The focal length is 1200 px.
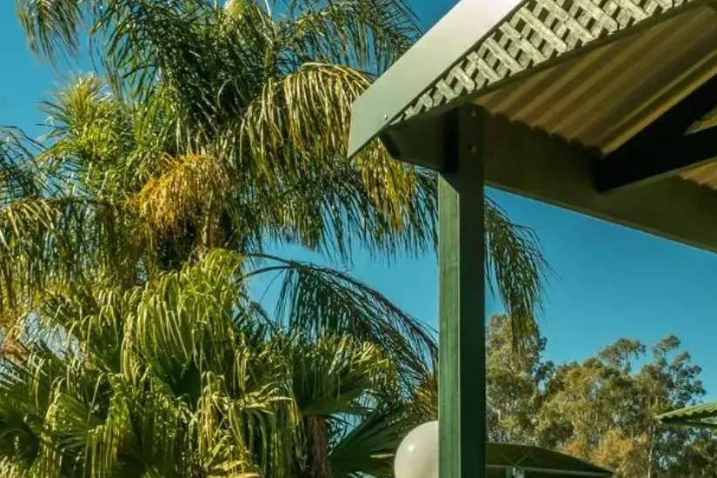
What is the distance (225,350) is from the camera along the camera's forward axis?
8130 mm

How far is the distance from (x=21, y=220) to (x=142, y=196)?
1.04 meters

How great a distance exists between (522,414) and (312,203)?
25.6 meters

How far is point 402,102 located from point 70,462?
5.48m

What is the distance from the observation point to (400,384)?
916 centimetres

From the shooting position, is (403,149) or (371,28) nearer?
(403,149)

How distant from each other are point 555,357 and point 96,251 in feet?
88.9

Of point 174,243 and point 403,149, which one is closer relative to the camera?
point 403,149

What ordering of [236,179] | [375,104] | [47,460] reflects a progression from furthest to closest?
[236,179] → [47,460] → [375,104]

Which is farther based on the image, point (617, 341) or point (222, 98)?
point (617, 341)

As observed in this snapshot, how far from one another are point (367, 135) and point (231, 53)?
7.18 meters

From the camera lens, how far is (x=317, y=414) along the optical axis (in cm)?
824

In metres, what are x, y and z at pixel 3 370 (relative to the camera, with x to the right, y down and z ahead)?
(-2.42, 0.92, 8.61)

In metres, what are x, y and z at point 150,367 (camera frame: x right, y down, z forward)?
(-1.35, 0.85, 8.10)

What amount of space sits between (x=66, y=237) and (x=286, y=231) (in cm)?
173

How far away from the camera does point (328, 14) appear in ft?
35.6

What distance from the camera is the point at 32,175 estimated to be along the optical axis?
36.5 ft

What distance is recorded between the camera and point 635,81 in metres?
3.93

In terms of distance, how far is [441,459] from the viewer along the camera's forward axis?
3.49 meters

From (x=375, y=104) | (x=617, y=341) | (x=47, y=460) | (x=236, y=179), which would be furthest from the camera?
(x=617, y=341)

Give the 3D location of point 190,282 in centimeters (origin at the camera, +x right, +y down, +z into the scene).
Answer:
(-113, 30, 844)

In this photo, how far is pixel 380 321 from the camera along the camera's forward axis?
31.1 feet

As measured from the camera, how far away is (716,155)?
374cm
